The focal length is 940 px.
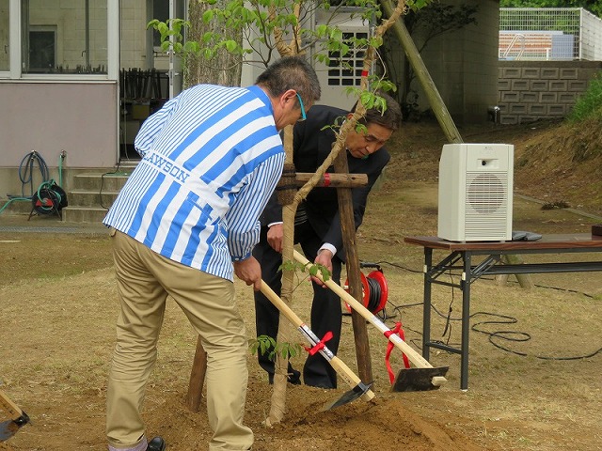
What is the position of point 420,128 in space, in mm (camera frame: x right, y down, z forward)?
(3137, -2546, 24578)

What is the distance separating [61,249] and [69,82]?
12.3 ft

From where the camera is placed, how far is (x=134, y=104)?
50.7 ft

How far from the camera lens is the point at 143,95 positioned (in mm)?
15781

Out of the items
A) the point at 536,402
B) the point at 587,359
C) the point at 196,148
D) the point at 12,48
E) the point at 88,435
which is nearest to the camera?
the point at 196,148

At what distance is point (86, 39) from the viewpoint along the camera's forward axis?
14172 mm

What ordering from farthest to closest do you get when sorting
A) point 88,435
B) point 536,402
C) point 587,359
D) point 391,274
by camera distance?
point 391,274, point 587,359, point 536,402, point 88,435

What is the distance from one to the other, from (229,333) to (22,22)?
38.3 ft

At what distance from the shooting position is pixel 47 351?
647 cm

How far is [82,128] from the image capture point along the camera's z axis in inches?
554

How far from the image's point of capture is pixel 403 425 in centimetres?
450

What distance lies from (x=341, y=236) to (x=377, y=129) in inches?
23.5

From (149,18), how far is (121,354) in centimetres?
1244

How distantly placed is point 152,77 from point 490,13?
15756mm

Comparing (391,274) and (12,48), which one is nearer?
(391,274)

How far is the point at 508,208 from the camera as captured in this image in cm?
578

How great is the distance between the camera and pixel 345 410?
4742mm

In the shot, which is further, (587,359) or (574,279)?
(574,279)

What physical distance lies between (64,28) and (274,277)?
1021 centimetres

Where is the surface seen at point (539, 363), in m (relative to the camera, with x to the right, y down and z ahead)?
(1.67, 0.97, 6.59)

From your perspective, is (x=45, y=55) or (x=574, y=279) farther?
(x=45, y=55)

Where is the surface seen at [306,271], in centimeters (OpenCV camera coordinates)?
(3, 23, 476)

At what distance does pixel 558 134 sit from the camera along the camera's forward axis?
20281 mm
